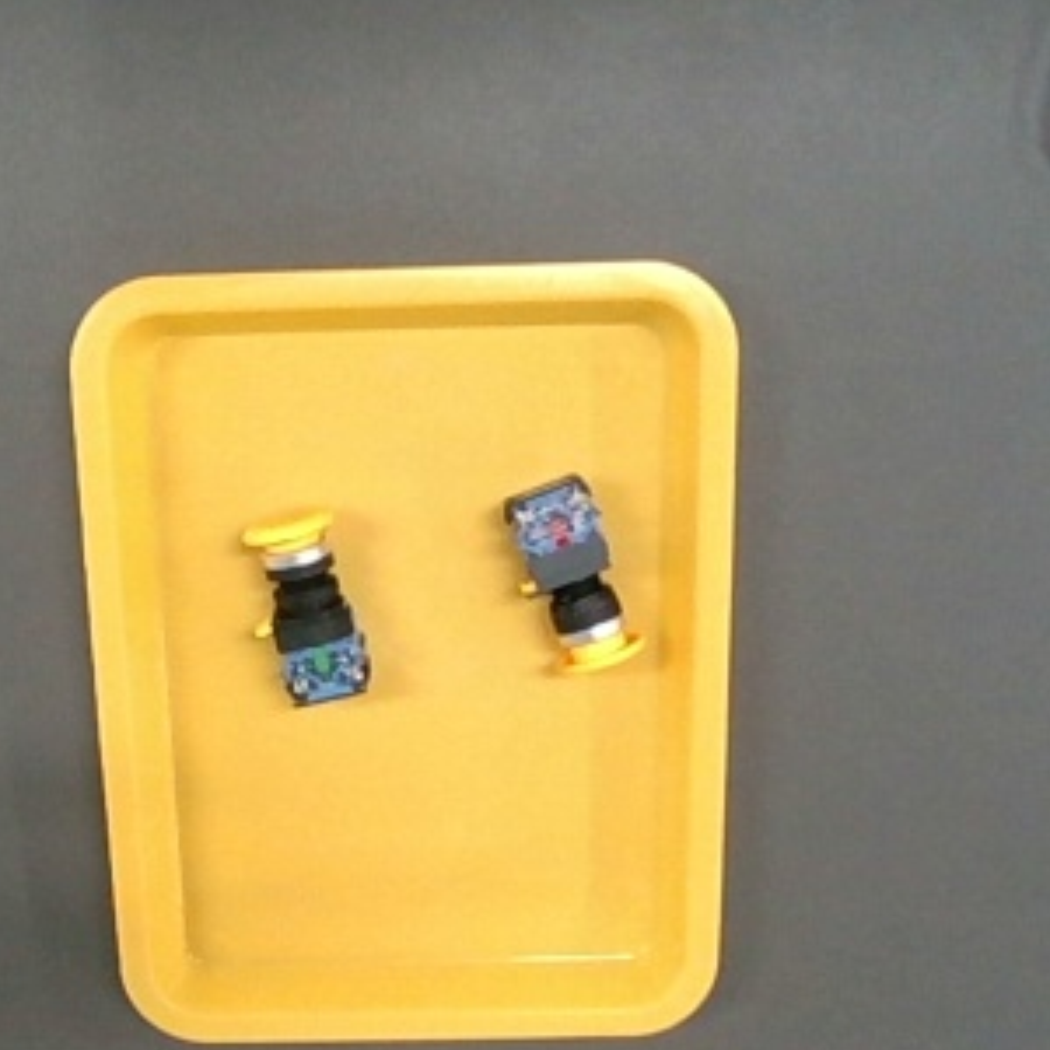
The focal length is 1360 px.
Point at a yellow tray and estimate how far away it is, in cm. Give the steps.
Pixel: (470, 848)
Edge pixels: (403, 272), (420, 1038)
Apparent size = √((420 - 403)² + (1038 - 272)²) = 766 px
True size ≈ 33.6 cm
Depth = focal length × true size / apparent size = 1360 × 33.6 / 766 = 59.7 cm
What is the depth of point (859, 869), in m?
0.614
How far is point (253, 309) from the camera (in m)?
0.537
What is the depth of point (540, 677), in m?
0.597
